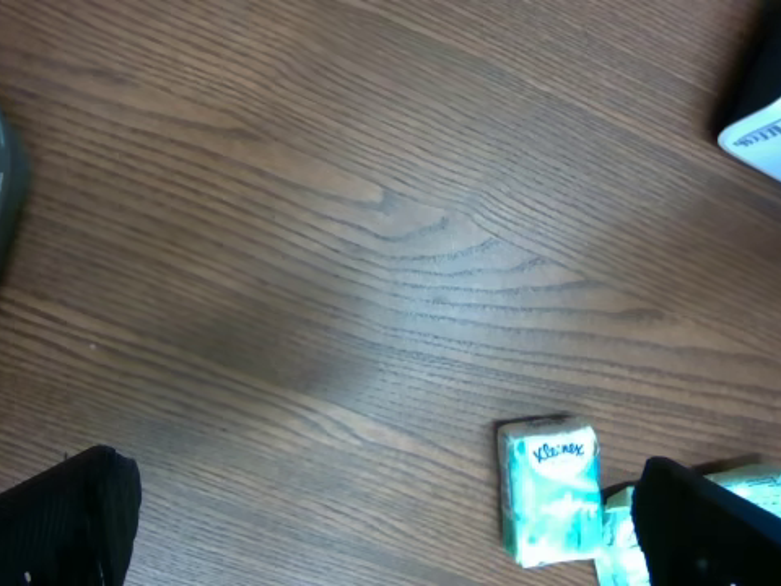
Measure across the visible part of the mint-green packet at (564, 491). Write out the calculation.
Physical size: about 5.2 cm
Edge pixels: (502, 495), (600, 489)
Size in the image = sqrt((600 - 502)^2 + (495 - 489)^2) = 98 px
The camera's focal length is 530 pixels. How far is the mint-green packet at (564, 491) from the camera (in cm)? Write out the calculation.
Distance from the camera = focal length * physical size / size in the image = 530 * 5.2 / 98 = 28.1 cm
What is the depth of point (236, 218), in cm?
28.3
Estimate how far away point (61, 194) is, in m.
0.270
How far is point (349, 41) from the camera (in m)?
0.286
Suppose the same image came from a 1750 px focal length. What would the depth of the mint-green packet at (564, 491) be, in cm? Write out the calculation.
Distance from the camera = focal length * physical size / size in the image = 1750 * 5.2 / 98 = 92.9 cm
